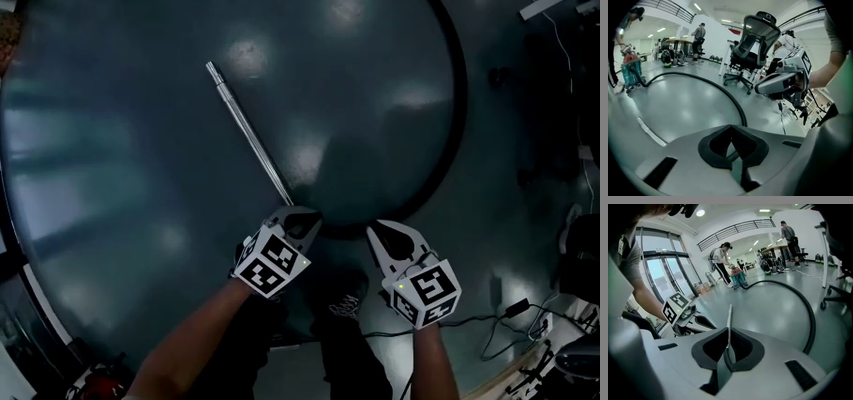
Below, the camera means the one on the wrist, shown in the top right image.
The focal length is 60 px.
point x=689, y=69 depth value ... 109.4cm
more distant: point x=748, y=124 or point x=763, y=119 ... point x=763, y=119
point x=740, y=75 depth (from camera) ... 104.8cm
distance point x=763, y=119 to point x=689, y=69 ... 162.8cm
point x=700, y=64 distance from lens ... 183.1cm
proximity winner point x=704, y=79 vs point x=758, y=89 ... point x=758, y=89
